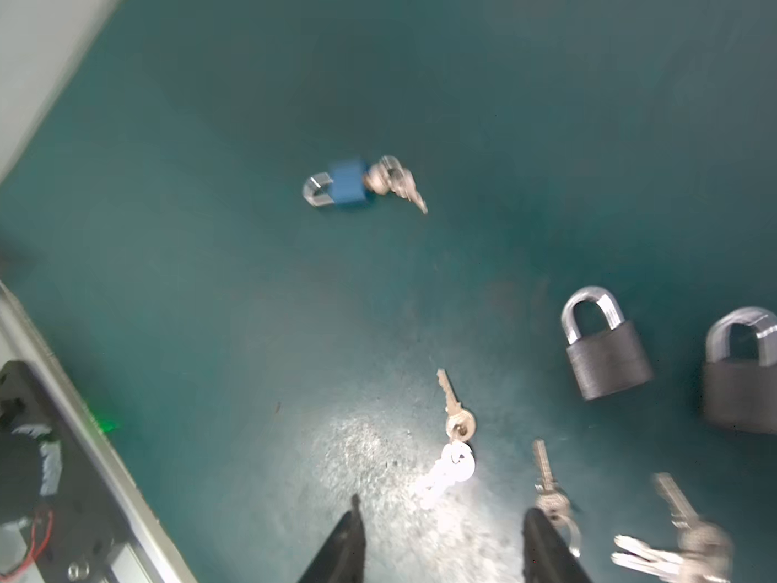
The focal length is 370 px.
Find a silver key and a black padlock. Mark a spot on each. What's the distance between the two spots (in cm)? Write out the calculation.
Silver key: at (555, 497), depth ≈ 19.1 cm
Black padlock: at (750, 389), depth ≈ 16.7 cm
Gap across the image ≈ 9.8 cm
Depth gap = 19.1 - 16.7 = 2.4 cm
Distance = √(gap across the image² + depth gap²) = √(9.8² + 2.4²) = 10.1 cm
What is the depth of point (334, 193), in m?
0.251
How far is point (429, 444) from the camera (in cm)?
21.6
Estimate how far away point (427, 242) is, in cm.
23.7
